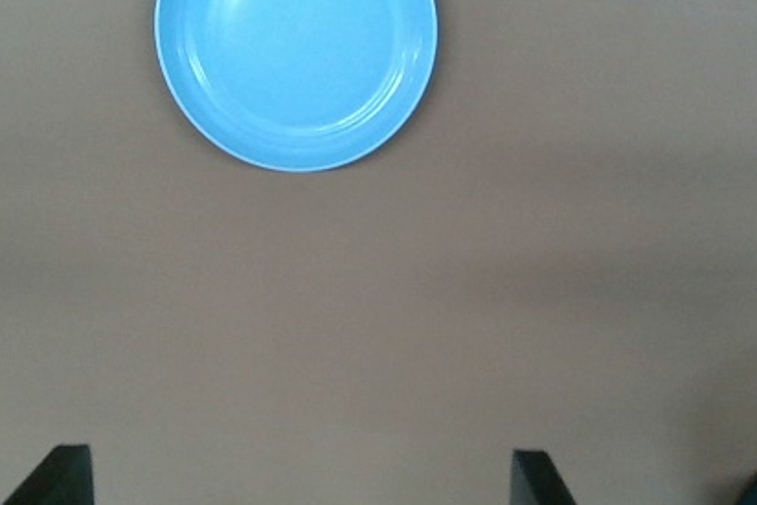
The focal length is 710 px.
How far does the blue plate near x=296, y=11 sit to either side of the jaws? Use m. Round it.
0.03 m left
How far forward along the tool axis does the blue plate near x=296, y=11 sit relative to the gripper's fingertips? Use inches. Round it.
approximately 15 in
